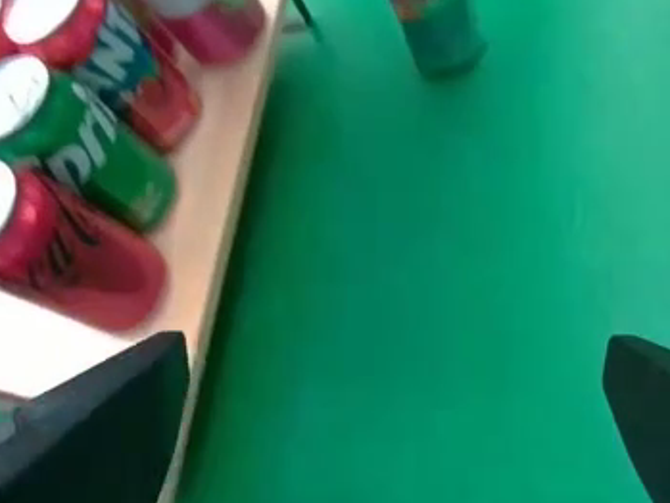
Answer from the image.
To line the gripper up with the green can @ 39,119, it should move 6.7in left and 0.4in up.
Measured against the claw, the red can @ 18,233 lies left.
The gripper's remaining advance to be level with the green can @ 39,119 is 9.1in.
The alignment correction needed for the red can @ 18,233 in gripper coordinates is 6.6in left and 1.5in down.
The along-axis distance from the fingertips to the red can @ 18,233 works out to 7.3in.
